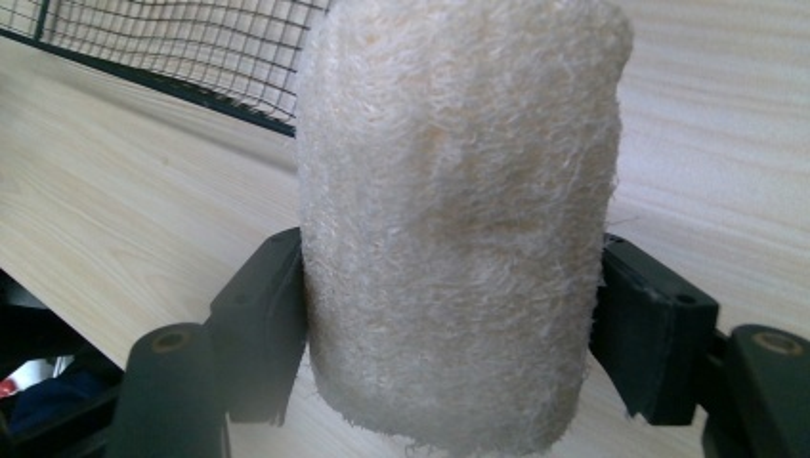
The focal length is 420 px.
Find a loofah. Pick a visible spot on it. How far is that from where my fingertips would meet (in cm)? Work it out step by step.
Where the fingertips would meet: at (437, 252), depth: about 11.2 cm
Loofah: at (459, 128), depth: about 5.9 cm
Forward = object depth - fingertip depth = 5.9 - 11.2 = -5.3 cm
Right of the fingertips: about -0.1 cm
Down from the fingertips: about -2.1 cm
Straight-line distance = sqrt(forward^2 + right^2 + down^2) = sqrt((-5.3)^2 + (-0.1)^2 + (-2.1)^2) = 5.7 cm
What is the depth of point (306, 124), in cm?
6.8
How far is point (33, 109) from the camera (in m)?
0.352
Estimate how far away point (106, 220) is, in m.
0.309
